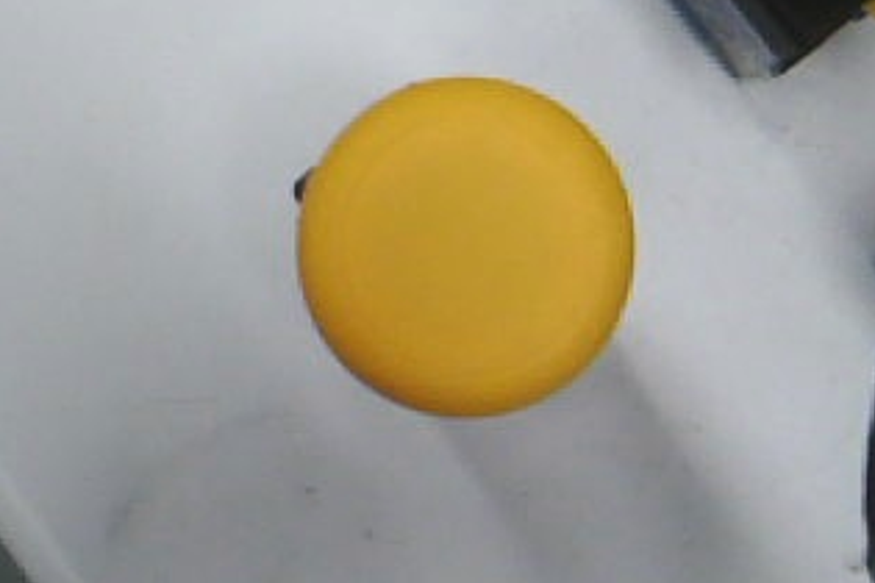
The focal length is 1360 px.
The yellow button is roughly 0.038 m across.
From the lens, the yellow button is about 0.150 m away.
